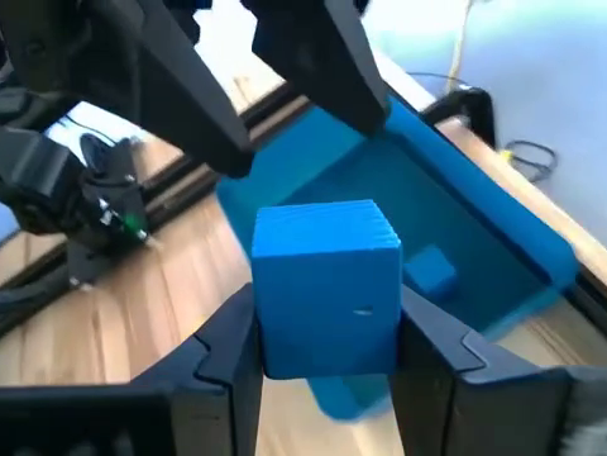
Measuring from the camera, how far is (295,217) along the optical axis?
9.9 centimetres

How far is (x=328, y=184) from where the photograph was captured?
431 mm

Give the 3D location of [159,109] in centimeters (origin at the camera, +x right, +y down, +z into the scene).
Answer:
(-3.8, -3.1, 10.6)

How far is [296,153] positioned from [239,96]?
0.181 m

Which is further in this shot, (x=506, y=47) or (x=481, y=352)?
(x=506, y=47)

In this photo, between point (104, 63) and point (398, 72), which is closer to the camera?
point (104, 63)

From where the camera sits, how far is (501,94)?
4.590ft

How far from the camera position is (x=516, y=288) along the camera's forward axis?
31.7 centimetres

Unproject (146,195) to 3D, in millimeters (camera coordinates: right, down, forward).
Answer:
(-198, -40, 504)

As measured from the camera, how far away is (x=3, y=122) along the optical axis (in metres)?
0.475

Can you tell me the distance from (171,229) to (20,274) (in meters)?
0.226

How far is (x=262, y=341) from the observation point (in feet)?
0.283

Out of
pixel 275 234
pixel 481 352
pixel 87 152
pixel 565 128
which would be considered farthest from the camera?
pixel 565 128

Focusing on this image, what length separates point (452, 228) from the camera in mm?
360

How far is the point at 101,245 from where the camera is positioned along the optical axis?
0.476m

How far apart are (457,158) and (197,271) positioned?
282 mm

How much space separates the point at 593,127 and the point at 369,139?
3.644 ft
